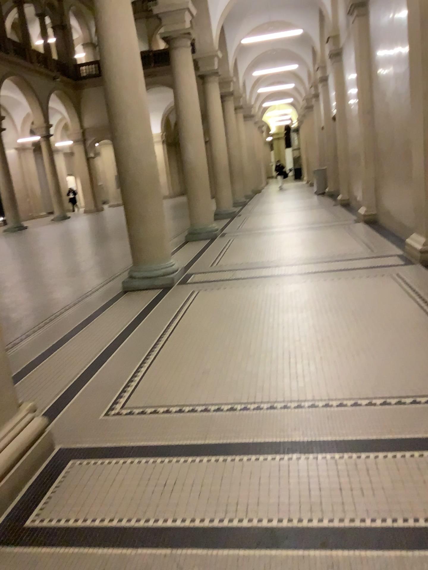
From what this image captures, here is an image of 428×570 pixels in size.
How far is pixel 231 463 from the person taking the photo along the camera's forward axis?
7.60 feet

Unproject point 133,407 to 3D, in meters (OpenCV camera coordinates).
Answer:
(-0.50, 0.82, 3.02)

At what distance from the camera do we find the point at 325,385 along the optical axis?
3041 mm

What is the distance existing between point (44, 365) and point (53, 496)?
1.86 meters

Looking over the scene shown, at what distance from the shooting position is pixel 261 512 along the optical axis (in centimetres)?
194

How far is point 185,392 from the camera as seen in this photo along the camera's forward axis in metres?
3.16

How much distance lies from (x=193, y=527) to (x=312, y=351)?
1939 millimetres

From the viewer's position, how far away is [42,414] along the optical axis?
3041mm

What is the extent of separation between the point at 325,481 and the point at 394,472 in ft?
1.01

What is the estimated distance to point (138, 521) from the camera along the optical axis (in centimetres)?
198

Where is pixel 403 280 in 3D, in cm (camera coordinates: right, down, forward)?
(192, 2, 477)

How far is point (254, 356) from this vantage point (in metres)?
3.62

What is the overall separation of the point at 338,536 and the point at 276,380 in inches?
54.9

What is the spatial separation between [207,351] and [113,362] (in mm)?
769

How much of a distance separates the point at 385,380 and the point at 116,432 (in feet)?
5.57

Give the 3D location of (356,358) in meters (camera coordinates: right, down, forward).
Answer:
(1.03, 0.57, 3.39)

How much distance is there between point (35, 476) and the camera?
2387mm

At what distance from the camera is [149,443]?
2.57 m
